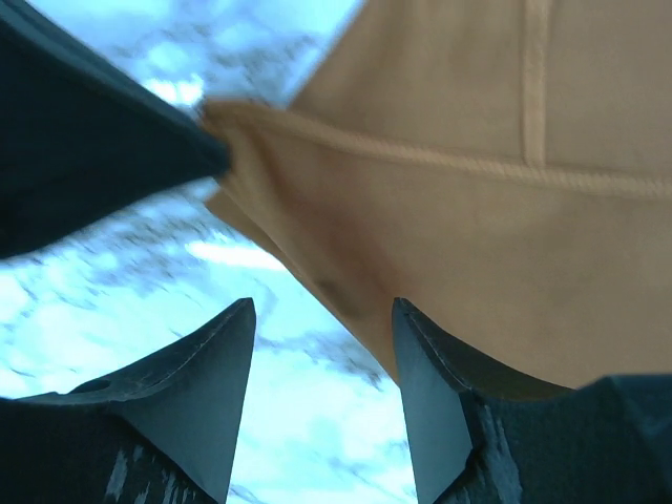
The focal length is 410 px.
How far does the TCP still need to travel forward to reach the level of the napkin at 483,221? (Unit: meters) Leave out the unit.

0.055

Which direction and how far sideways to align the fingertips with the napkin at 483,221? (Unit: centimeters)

7.5 to the right

